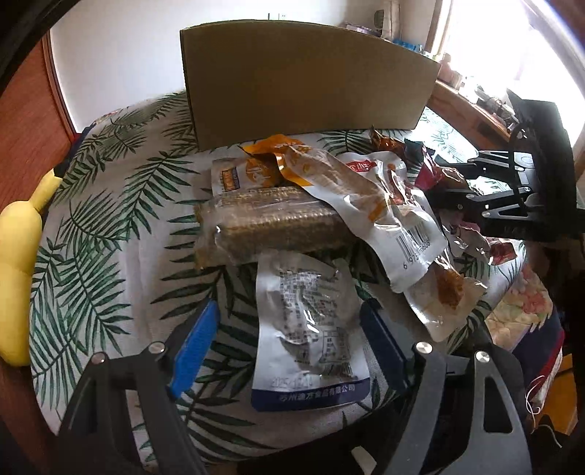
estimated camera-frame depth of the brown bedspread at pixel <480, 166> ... Not in frame.
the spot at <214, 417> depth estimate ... 0.084 m.
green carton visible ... No.
